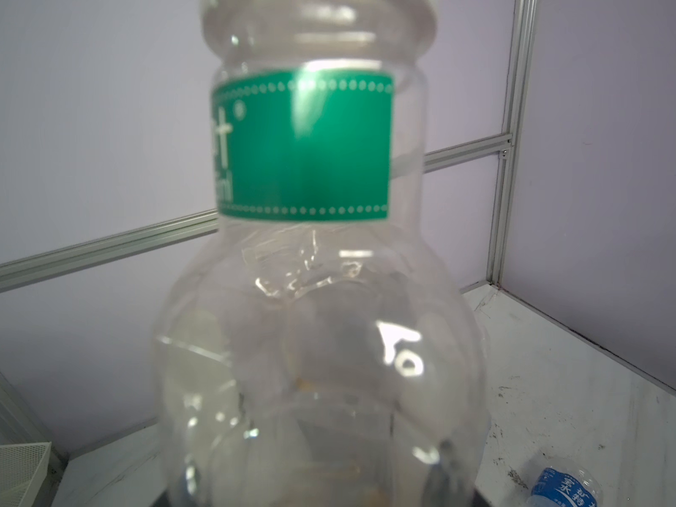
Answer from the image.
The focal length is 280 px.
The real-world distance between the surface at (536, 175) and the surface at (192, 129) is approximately 0.79 m.
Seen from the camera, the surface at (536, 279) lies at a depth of 0.82 m.
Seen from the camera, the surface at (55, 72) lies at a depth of 0.39 m.
